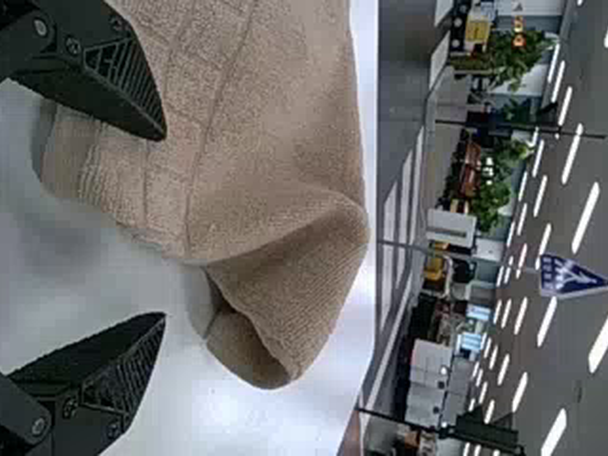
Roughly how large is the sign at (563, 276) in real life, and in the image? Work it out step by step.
Real size: about 45.7 cm
Edge pixels: (540, 276), (601, 276)
Apparent size = 601 - 540 = 61 px
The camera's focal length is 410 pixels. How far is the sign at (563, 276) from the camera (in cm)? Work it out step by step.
Distance from the camera = focal length * real size / apparent size = 410 * 45.7 / 61 = 307.2 cm
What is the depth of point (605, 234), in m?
5.552
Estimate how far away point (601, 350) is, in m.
4.855
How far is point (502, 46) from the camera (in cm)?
842.6
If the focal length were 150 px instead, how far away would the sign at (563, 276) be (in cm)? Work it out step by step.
Distance from the camera = focal length * real size / apparent size = 150 * 45.7 / 61 = 112.4 cm
